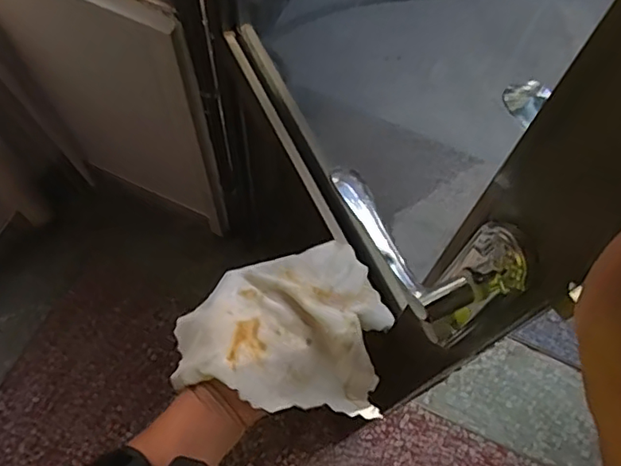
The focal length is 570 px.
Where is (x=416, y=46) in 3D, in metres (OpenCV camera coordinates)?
(0.361, -0.636, 1.948)

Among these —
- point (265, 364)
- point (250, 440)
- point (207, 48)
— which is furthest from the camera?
point (250, 440)

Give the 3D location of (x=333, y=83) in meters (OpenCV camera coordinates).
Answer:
(0.082, -0.534, 2.031)

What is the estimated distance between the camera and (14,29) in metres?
1.15

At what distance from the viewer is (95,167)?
1.48m

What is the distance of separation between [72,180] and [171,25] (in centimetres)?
78.0

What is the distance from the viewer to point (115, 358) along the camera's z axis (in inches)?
54.67

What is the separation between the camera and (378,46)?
1960 mm

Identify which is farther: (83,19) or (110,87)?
(110,87)

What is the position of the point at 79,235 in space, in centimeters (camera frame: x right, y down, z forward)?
(-60.2, 0.7, 147.5)

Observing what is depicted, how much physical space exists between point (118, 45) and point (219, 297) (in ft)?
3.14

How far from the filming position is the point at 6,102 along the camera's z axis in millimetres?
1268

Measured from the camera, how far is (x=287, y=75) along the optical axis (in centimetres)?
200.3

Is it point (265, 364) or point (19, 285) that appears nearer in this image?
point (265, 364)

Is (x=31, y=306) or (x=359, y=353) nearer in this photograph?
(x=359, y=353)

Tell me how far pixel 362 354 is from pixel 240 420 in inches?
5.02

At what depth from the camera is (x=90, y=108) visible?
1.36 m

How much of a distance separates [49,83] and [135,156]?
27.3cm

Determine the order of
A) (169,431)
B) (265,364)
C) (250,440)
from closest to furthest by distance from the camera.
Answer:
(169,431)
(265,364)
(250,440)

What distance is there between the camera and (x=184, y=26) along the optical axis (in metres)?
0.82

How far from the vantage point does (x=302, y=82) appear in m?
2.01

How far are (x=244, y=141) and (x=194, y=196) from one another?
21.11 inches

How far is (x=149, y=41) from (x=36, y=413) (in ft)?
2.95
